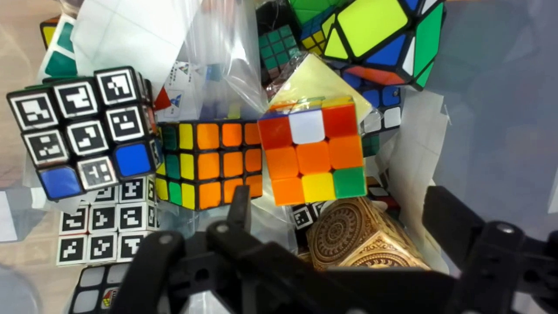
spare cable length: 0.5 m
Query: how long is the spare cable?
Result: 0.5 m
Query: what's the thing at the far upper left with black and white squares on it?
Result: It's a black-framed puzzle cube with marker-like patterns on most of its tiles.
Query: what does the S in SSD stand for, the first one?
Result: solid
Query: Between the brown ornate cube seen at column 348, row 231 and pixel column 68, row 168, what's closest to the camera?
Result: Pixel column 68, row 168.
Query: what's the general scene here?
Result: A cluttered pile of cubes and clear plastic wrapping, with a black gripper reaching in from the bottom.
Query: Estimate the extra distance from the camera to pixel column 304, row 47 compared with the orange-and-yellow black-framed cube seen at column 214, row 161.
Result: Roughly 6.3 centimetres.
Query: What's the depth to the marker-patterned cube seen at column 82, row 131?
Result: Roughly 15.2 centimetres.
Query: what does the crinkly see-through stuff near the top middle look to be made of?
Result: clear plastic
